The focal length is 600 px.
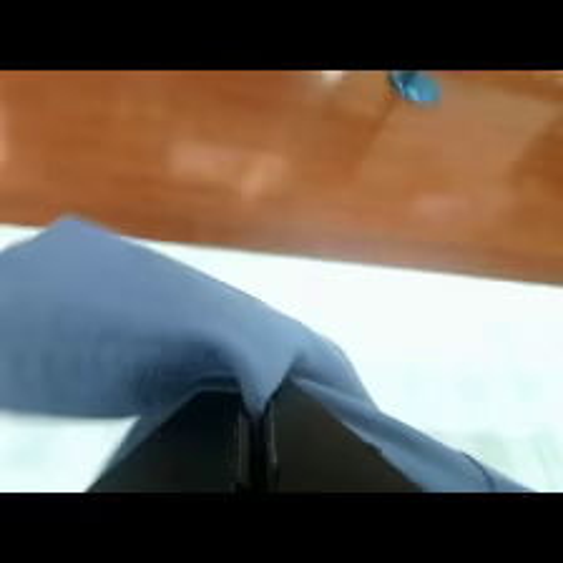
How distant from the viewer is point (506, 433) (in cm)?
65.4

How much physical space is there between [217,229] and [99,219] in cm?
13.1

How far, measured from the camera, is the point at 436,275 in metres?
0.762

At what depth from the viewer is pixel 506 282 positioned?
795mm

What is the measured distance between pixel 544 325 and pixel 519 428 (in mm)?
172

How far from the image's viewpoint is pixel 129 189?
0.682m

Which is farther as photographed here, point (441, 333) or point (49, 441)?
point (441, 333)

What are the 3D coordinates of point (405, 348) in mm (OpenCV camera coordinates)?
(161, 64, 680)

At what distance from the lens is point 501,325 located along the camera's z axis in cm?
74.8

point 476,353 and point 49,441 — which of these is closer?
point 49,441

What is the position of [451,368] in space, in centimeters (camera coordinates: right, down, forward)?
(21.3, 8.7, 68.3)

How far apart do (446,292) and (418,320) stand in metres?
0.068

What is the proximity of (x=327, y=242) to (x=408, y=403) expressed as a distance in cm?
21.6

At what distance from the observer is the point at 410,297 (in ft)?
2.382

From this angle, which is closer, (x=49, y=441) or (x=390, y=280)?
(x=49, y=441)

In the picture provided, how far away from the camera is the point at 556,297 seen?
2.654 ft

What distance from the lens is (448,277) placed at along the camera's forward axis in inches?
30.16

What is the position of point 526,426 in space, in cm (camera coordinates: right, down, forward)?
(29.2, 14.9, 66.8)

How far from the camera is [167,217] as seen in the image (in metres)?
0.675

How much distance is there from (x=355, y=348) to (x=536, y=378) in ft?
0.769

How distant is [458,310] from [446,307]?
0.059ft
